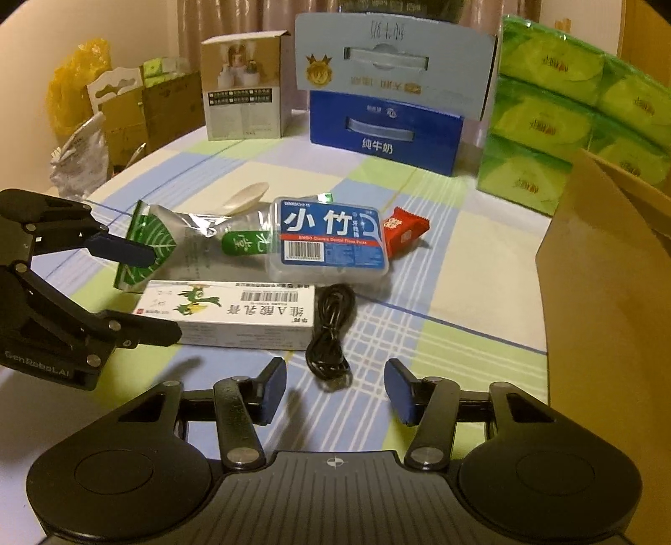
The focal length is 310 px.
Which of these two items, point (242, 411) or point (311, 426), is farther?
point (311, 426)

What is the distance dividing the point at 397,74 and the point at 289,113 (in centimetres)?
23.0

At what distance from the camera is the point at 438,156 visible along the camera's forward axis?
383 mm

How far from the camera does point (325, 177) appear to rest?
0.37 m

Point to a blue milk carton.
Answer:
(386, 135)

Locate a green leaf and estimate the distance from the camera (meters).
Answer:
(163, 237), 0.222 meters

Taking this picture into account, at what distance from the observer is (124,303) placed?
22.1 cm

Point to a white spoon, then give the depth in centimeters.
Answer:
(247, 194), 30.3 centimeters

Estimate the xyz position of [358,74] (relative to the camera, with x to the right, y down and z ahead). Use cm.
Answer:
(3.3, -29.1, 35.1)

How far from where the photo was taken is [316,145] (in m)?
0.45

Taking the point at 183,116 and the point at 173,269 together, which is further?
the point at 183,116

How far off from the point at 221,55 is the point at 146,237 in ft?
1.12

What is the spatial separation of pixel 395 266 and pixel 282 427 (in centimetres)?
16.1

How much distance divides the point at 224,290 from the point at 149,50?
6.666 ft

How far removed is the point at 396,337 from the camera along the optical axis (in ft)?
0.70

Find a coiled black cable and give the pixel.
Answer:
[331,335]

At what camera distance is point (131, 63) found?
1.15m

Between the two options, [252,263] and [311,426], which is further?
[252,263]

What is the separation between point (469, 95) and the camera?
1.014 feet

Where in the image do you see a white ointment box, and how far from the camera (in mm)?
[234, 315], 187 mm

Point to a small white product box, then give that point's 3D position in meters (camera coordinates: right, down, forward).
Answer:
[243,91], at (-0.144, -0.314, 0.408)

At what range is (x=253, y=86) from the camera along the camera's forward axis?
15.89 inches

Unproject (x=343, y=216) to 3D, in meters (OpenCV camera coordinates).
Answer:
(0.007, -0.052, 0.219)
